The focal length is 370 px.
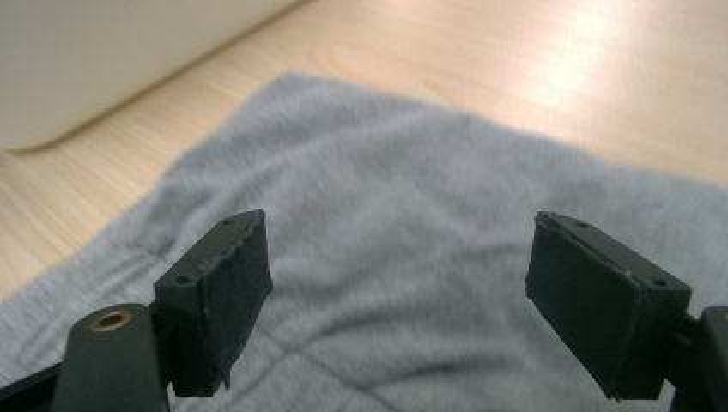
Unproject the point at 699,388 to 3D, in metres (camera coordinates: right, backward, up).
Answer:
(0.052, -0.058, -0.028)

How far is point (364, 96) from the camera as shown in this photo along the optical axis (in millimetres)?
202

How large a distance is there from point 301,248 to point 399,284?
0.147 feet

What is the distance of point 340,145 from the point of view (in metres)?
0.190

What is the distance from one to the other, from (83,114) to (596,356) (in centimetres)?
26.3

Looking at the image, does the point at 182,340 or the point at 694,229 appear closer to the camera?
the point at 182,340

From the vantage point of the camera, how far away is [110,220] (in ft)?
0.582

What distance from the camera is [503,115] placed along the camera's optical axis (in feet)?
0.649

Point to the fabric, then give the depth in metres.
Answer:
[387, 232], 0.163 metres

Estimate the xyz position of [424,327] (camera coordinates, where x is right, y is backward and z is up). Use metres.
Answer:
(0.023, -0.141, -0.046)

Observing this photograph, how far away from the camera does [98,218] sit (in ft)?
0.584

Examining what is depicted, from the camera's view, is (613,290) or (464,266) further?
(464,266)

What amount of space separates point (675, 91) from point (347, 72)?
0.182m

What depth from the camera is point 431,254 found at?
0.514ft

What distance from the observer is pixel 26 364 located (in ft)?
0.474

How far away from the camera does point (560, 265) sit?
82mm

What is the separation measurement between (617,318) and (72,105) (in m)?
0.259

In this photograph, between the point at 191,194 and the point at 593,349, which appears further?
the point at 191,194
